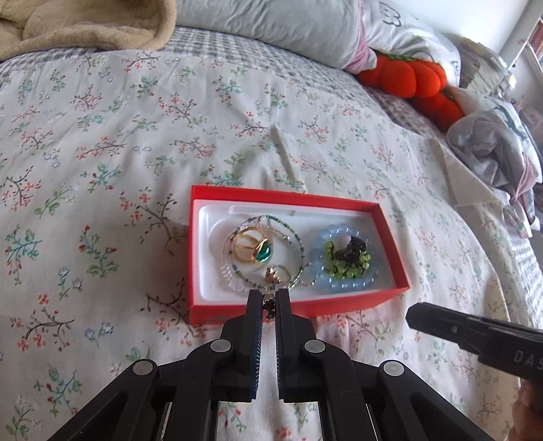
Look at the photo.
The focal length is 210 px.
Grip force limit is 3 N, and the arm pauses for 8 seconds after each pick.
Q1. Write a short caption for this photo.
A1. A black gripper reaches toward an open box of jewelry on a flower-patterned sheet.

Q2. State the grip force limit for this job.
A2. 3 N

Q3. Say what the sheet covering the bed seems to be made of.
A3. Woven fabric, likely cotton

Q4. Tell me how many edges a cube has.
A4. A cube has twelve edges.

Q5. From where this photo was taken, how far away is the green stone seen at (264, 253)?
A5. 17.7 cm.

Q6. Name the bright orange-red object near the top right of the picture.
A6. A pumpkin-shaped plush or cushion

